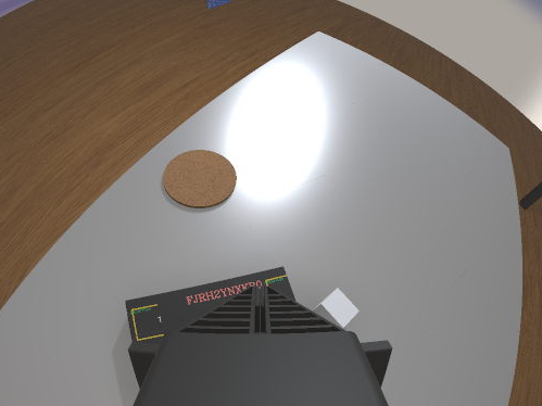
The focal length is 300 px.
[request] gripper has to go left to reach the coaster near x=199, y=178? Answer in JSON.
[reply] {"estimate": true}
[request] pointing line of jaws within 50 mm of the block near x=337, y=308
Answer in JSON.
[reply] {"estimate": false}
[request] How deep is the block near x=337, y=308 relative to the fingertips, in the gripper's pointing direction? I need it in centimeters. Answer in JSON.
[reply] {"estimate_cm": 9.4}
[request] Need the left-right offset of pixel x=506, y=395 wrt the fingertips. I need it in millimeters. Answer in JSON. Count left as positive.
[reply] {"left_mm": -333}
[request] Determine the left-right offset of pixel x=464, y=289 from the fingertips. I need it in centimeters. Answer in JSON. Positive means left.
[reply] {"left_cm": -27.6}
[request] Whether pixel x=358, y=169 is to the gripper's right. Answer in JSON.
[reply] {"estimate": true}
